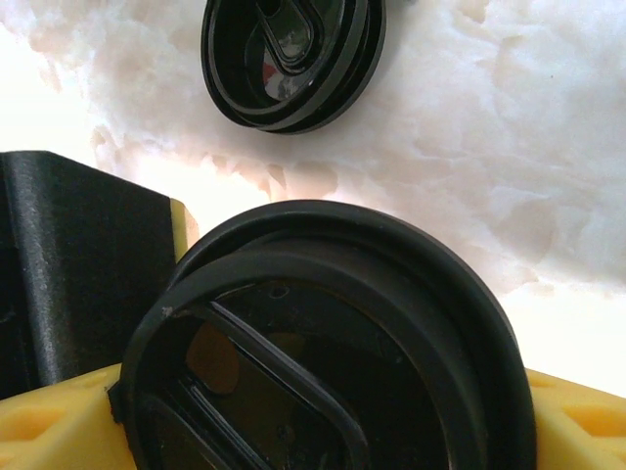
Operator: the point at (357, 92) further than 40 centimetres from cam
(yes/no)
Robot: no
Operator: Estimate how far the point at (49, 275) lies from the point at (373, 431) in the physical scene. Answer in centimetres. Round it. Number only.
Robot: 7
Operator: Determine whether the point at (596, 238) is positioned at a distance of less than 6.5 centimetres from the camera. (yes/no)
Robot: no
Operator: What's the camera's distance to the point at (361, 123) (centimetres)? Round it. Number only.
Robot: 19
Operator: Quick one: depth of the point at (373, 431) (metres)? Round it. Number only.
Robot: 0.07
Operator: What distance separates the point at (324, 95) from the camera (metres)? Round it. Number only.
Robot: 0.15
